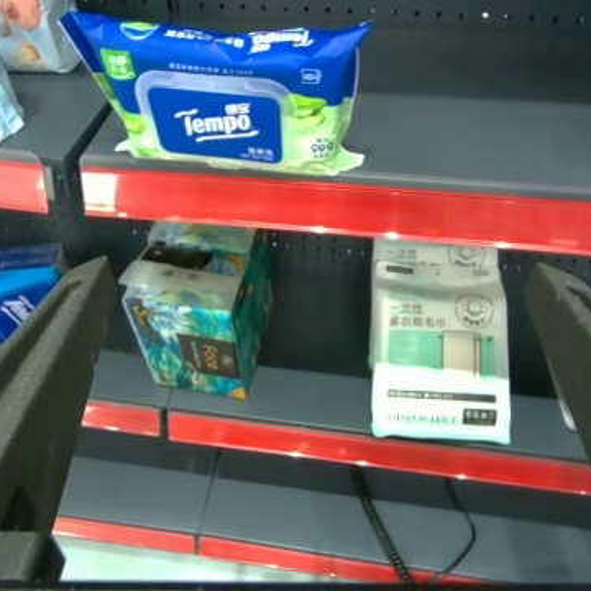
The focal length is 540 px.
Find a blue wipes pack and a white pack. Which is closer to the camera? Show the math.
Blue wipes pack: at (227, 91), depth ≈ 34.9 cm
White pack: at (440, 337), depth ≈ 67.5 cm
Comparison: 34.9 < 67.5
Answer: blue wipes pack
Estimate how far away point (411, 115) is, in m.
0.463
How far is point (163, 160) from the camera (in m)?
0.408
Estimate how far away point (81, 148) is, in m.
0.438
